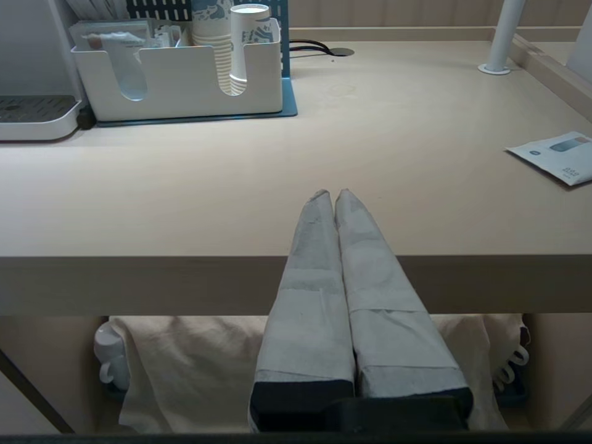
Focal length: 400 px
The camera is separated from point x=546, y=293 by 41.0 centimeters.
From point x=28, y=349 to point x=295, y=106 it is 51.7 centimeters.
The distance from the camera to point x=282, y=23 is 65.3 centimeters.
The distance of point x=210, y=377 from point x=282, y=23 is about 61.9 centimeters.
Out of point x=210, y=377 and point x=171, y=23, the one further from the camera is point x=210, y=377.
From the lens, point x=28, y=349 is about 55.0 centimeters away.
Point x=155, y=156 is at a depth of 51.7 centimeters.
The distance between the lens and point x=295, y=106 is 62.5 centimeters.
